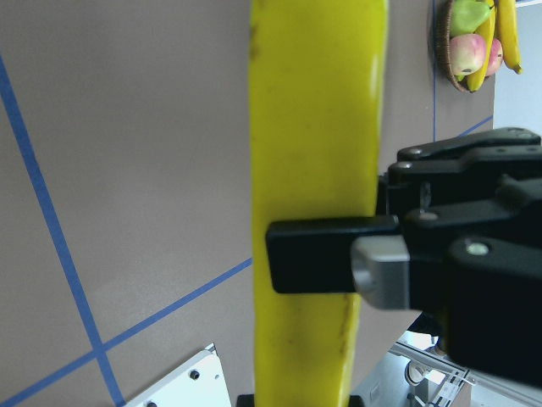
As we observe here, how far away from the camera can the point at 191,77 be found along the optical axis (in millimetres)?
437

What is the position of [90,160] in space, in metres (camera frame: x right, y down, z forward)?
(-0.172, -0.042, 0.374)

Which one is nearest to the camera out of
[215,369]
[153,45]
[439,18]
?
[153,45]

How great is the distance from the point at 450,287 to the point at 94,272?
1.254 ft

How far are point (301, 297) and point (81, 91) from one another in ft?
1.08

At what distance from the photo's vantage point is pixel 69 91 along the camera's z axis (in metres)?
0.35

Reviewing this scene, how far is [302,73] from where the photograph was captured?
98mm

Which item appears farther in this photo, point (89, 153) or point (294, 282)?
point (89, 153)

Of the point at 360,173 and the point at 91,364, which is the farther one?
the point at 91,364

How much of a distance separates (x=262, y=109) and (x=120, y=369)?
421 millimetres

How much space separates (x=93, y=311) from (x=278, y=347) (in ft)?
1.10

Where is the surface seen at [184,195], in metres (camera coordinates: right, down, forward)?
(-0.100, -0.011, 0.454)

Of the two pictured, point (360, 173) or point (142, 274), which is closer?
point (360, 173)

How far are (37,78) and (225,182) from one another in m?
0.23

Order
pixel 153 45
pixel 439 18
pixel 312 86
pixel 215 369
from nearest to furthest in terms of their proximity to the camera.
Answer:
pixel 312 86
pixel 153 45
pixel 215 369
pixel 439 18

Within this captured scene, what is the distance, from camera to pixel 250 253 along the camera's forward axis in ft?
1.79

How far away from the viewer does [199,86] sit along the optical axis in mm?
445

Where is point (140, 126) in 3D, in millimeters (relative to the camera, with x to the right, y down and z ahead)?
(-134, -81, 404)

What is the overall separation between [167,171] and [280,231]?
0.35 m

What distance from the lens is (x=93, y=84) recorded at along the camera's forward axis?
14.38 inches

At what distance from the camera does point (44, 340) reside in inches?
14.60

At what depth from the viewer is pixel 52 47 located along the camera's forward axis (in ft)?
1.11

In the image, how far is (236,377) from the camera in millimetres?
564
